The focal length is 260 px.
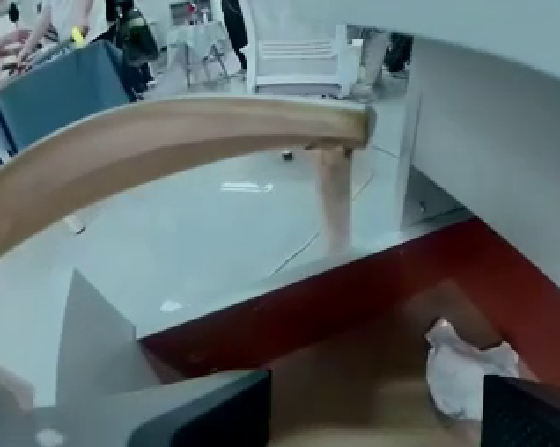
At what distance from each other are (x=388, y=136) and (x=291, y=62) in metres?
0.75

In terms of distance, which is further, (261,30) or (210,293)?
(261,30)

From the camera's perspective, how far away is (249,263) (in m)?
0.95

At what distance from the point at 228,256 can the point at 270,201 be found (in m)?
0.32

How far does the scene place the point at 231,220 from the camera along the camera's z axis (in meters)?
1.15

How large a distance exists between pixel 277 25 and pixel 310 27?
0.14 meters

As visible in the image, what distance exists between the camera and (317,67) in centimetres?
116.9

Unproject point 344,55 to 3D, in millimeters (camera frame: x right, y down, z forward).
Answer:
(242, -765, 1092)

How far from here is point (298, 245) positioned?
0.97 metres

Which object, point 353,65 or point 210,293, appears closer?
point 210,293

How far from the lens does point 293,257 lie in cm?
92.5

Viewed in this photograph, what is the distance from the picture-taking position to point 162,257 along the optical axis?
1068 millimetres

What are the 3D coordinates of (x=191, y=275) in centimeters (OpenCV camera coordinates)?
(-31.7, 17.7, 96.9)

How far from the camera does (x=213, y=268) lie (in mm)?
971

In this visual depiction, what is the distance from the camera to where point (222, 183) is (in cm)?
136.8

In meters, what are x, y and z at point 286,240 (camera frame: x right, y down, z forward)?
(0.021, 0.061, 1.002)

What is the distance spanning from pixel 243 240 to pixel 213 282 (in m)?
0.20

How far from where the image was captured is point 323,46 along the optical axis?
1.09 metres

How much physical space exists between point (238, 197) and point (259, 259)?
15.80 inches

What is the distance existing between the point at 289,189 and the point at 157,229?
0.61 metres
